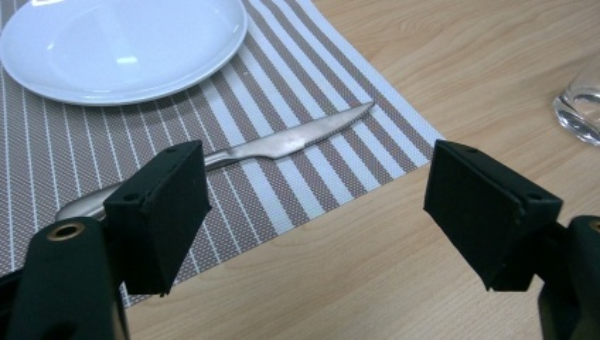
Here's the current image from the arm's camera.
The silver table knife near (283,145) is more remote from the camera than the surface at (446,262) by 0.034m.
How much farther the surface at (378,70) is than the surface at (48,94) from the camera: 0.063m.
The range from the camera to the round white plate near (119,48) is 0.273m.
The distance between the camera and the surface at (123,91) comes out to 0.235m.
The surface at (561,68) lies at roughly 0.303m from the camera.
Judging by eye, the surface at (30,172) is 0.204m from the camera.
